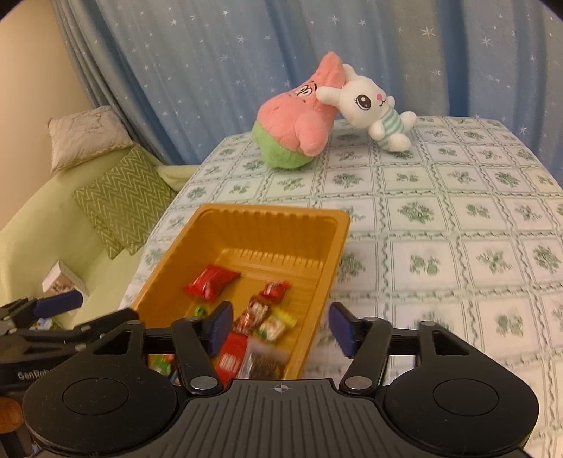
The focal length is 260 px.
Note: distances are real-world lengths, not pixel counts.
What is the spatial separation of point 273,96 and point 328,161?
46.9cm

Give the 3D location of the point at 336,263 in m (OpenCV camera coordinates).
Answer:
(0.053, 0.019, 0.245)

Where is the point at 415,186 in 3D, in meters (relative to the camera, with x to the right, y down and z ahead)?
(0.214, -0.091, 0.371)

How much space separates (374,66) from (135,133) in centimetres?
115.3

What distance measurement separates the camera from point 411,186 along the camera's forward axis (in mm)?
375

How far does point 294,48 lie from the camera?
67.1 centimetres

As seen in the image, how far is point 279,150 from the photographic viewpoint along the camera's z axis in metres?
0.440

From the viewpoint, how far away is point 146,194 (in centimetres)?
107.1

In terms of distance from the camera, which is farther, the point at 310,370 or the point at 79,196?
the point at 79,196

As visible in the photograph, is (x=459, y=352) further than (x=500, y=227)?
No

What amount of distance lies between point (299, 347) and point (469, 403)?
166 mm

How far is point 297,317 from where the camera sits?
0.939 ft

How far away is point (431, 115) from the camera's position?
0.539 meters

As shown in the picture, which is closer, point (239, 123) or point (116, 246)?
point (239, 123)

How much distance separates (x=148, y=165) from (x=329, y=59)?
1021 millimetres

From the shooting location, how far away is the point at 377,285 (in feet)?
0.935

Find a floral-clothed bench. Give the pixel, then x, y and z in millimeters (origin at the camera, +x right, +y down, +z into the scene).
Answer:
(457, 218), at (247, -35, 306)

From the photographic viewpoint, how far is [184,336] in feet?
0.260
